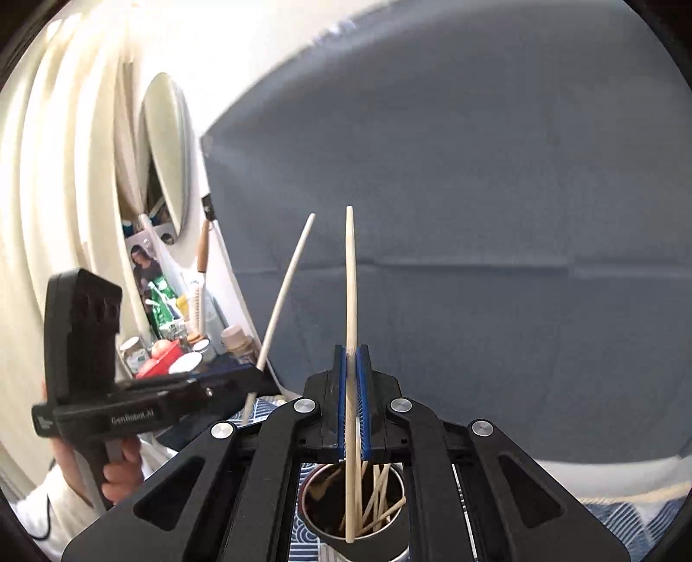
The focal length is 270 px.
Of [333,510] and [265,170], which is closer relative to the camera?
[333,510]

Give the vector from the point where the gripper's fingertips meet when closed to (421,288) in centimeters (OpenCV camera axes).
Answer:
(8.2, -3.7, 15.2)

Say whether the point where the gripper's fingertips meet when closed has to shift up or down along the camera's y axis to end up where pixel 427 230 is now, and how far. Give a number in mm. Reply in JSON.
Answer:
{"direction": "up", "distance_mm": 94}

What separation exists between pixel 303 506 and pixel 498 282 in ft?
0.933

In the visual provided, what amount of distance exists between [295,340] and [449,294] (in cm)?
31.9

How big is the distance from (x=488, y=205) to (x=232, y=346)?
0.596 m

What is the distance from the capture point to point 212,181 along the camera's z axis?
475 millimetres

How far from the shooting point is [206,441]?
6.0cm

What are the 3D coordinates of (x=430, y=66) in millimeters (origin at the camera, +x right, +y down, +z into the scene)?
(79, -207, 173)

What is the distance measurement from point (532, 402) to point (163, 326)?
1.107 m

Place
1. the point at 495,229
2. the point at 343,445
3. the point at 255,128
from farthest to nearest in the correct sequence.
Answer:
the point at 255,128, the point at 495,229, the point at 343,445

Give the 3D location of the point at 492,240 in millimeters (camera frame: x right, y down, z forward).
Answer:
(135, -44, 215)

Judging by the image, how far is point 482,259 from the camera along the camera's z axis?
227 mm

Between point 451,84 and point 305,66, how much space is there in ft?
0.614

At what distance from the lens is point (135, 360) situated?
0.698 metres

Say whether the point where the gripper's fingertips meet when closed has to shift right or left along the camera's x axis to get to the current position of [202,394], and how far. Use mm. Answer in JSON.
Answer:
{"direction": "left", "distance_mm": 89}

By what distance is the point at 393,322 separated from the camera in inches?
12.77

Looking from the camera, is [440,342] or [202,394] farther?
[440,342]

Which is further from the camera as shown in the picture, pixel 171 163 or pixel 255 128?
pixel 171 163

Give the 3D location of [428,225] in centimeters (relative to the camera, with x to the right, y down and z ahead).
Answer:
(8.3, -6.2, 24.9)

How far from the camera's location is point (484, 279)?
23.3 cm

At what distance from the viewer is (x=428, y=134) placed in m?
0.210

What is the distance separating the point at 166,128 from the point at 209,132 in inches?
29.74

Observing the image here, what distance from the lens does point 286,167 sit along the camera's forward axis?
0.334 metres

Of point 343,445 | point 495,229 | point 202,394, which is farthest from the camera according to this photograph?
point 495,229

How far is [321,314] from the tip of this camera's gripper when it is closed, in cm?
28.0

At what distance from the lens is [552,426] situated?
227 mm
